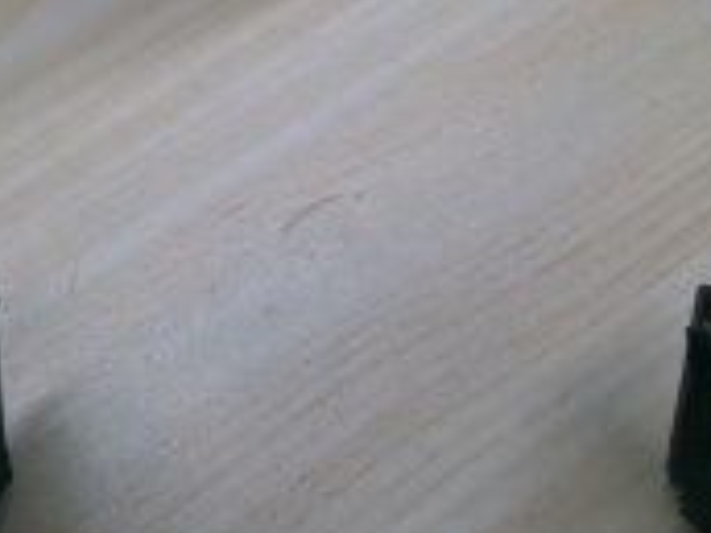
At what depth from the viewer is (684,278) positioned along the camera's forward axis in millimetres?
118

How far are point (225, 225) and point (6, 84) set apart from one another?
0.040 m

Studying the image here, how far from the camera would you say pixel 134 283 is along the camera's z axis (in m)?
0.111

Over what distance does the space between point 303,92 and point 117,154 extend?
0.028 metres

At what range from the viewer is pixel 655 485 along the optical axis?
10.4 cm

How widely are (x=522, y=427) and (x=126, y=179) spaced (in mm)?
60

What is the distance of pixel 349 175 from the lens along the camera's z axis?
12.2 centimetres

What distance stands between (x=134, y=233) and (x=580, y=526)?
64mm

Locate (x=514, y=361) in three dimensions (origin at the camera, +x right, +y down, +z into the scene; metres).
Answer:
(0.019, 0.011, 0.110)

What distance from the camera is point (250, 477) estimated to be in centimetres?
10.0

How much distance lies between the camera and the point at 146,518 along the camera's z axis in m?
0.096

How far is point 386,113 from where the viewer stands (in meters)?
0.128

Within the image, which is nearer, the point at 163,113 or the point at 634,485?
the point at 634,485

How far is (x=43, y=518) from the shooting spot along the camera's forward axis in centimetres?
9.5

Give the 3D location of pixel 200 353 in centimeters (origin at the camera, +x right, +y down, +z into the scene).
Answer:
(-1.9, 1.0, 10.7)

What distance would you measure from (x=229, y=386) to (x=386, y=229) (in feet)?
0.097

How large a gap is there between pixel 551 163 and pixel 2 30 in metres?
0.082

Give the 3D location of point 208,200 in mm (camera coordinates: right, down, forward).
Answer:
(-20, -9, 118)

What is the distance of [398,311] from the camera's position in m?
0.112

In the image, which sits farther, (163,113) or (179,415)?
(163,113)

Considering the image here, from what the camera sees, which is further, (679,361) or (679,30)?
(679,30)
